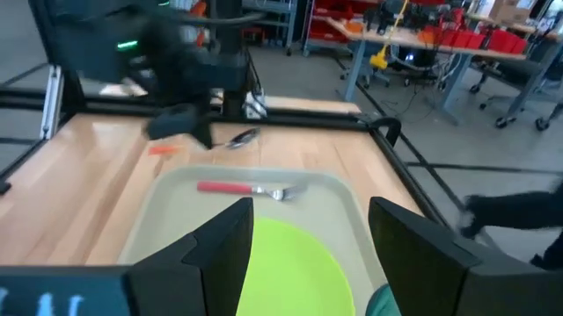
Check which of point <427, 48> and point <109, 48> is farther from the camera.
Answer: point <427, 48>
Tell me the depth offset from point <271, 116> to point <336, 26>. Answer in centimetres. No need to be exact. Say it as you would aloud.
Answer: one hundred eighty-seven centimetres
please estimate depth for point <330, 13>
Answer in centimetres. No need to be exact. Say it as you would aloud.
Answer: three hundred ninety centimetres
When you look at this picture and think about how far things are from the camera, which would you say is nearer, point <469, 48> or point <468, 183>?
Answer: point <468, 183>
Estimate the true distance between point <336, 26> and point <469, 48>. Answer in centimetres. No need to be exact. Say it as you would aloud.
Answer: one hundred twenty-three centimetres
Point <468, 183> from point <109, 48>, distance in centimetres? No need to be exact. Say it as you would aloud.
Answer: two hundred forty-two centimetres
Please determine how far apart point <271, 116> and point <427, 48> are. Answer in centimetres. No need to be exact. Say it as you would aloud.
Answer: two hundred forty-two centimetres
